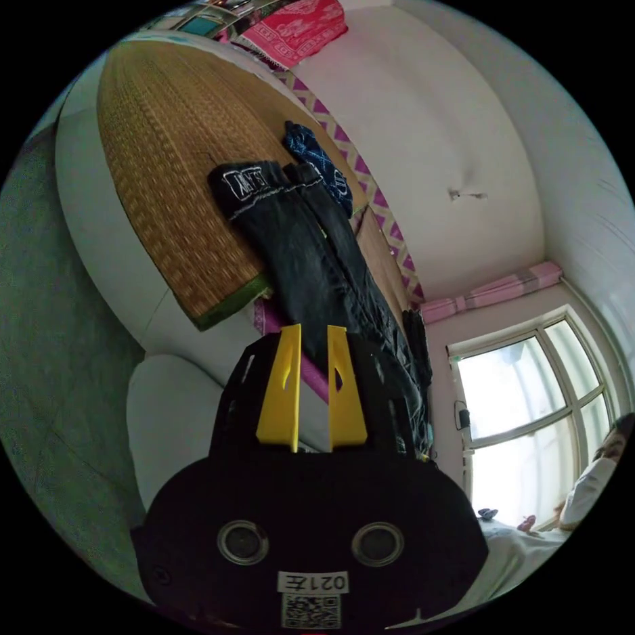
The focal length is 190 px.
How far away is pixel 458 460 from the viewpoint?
39.47 inches

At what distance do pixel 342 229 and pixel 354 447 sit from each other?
1.403ft

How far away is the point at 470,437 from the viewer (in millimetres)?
1094

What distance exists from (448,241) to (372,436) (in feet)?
8.44

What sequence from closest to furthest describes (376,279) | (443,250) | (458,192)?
1. (376,279)
2. (458,192)
3. (443,250)

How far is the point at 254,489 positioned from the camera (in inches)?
1.52

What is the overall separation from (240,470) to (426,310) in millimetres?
2538

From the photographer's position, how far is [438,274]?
2.17 metres

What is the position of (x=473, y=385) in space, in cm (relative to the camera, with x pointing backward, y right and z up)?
(-146.6, 157.4, -66.9)

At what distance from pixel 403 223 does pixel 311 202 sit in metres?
2.09

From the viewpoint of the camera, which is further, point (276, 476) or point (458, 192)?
point (458, 192)

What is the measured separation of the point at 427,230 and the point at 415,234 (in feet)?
0.49

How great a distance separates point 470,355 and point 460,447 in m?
1.01

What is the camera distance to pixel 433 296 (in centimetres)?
236.6

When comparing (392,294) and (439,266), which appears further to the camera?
(439,266)

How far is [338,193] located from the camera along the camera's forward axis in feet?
1.51

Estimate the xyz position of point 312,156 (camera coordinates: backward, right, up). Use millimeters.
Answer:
(-385, -13, 409)

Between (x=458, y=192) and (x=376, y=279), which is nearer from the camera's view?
(x=376, y=279)

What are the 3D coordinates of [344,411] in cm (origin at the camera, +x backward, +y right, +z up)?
(-6.9, 1.0, -3.7)

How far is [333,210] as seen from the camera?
0.38 metres

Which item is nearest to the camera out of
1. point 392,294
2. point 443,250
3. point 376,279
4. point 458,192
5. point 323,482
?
point 323,482

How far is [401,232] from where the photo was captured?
2000 mm

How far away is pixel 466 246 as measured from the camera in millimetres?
1825
